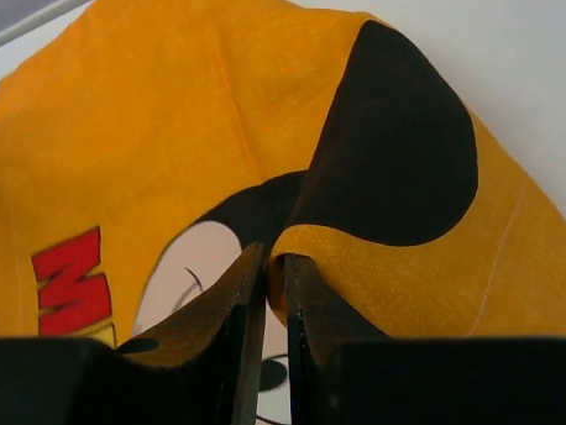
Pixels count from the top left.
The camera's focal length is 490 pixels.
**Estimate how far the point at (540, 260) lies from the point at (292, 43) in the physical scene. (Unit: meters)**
0.215 meters

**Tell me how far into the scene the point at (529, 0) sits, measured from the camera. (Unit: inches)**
10.8 inches

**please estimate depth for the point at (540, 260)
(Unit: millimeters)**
211 millimeters

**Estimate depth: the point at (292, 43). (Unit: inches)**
13.3 inches

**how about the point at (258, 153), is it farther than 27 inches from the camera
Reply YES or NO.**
NO

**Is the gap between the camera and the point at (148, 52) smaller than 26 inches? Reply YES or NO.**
YES

